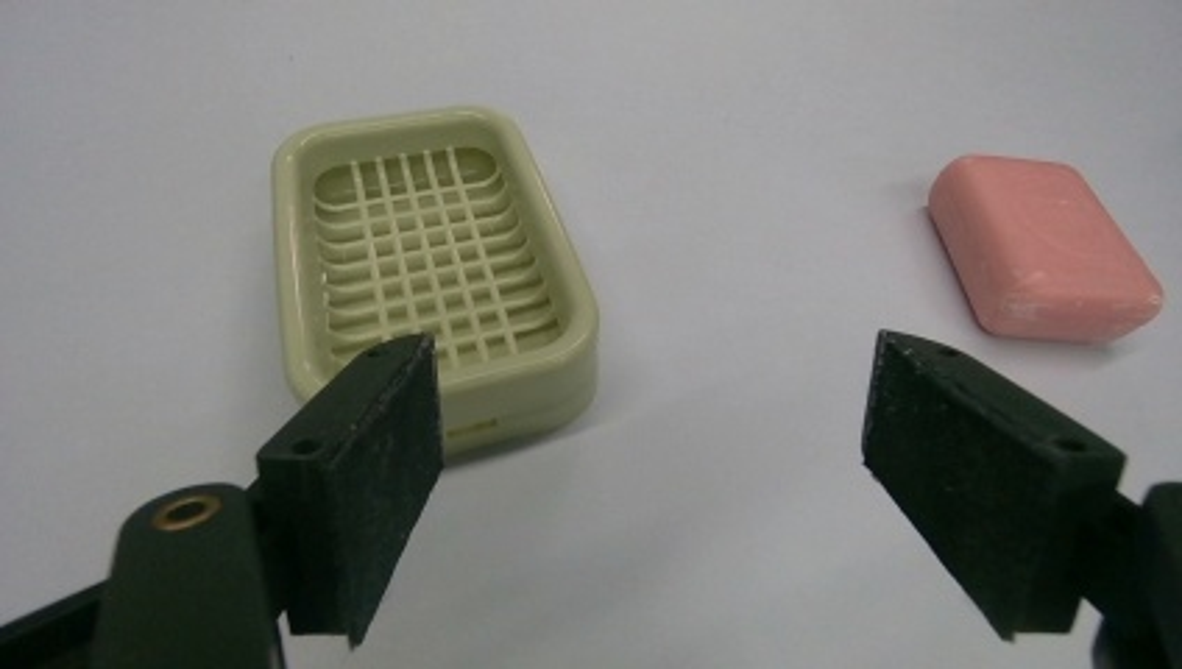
What's the grasp width for the pink soap bar, in millimetres? No need to be exact. Reply in plain English.
Just about 58 mm.
Estimate the real-world distance between the soap dish @ (425,246) and the pink soap bar @ (1060,285). Use millimetres. No need to be exact. Reply in plain English.
It comes to 214 mm.
